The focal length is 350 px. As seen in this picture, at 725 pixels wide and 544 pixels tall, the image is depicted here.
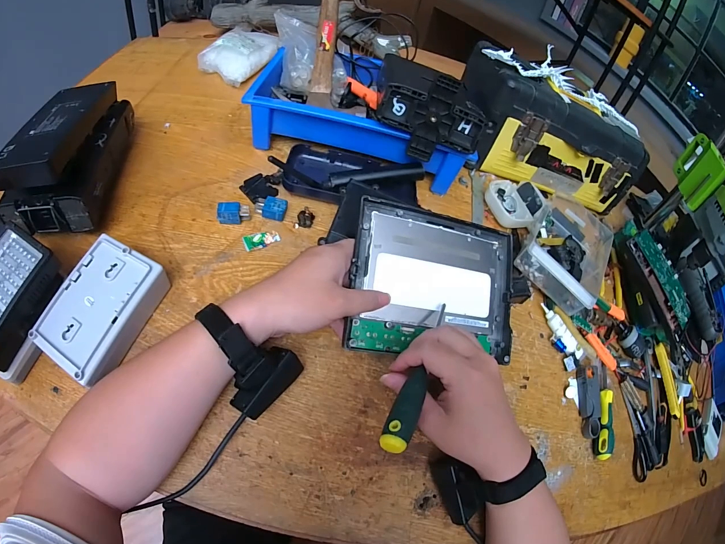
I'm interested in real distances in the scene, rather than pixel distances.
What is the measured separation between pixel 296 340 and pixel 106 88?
39.1cm

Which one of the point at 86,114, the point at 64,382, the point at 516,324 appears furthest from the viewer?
the point at 516,324

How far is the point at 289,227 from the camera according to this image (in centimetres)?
39.8

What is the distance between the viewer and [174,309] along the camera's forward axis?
0.316 meters

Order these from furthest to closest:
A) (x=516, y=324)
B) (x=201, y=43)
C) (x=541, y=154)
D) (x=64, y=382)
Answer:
(x=201, y=43) → (x=541, y=154) → (x=516, y=324) → (x=64, y=382)

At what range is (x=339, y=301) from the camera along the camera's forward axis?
0.966 ft

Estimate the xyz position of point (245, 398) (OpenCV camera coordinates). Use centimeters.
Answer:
(-9.5, 10.6, 26.8)

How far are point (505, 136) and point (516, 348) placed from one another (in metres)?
0.297

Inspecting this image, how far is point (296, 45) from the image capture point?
432 millimetres

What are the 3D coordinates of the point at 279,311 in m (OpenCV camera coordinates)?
(-0.066, 0.032, 0.276)

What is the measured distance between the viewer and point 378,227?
13.81 inches

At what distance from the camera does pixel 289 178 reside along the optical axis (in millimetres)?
411

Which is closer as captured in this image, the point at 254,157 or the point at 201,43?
the point at 254,157

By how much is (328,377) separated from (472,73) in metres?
0.505

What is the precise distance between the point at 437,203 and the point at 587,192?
319mm

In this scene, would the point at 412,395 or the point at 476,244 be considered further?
the point at 476,244

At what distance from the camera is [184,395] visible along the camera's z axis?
0.230 m

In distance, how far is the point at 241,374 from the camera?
10.54 inches

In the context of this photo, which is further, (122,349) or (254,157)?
(254,157)

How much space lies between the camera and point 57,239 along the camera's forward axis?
1.001ft

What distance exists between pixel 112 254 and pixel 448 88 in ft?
1.294

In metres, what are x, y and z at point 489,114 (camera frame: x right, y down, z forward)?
(0.191, -0.222, 0.448)

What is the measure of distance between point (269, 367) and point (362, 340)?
9.2 centimetres
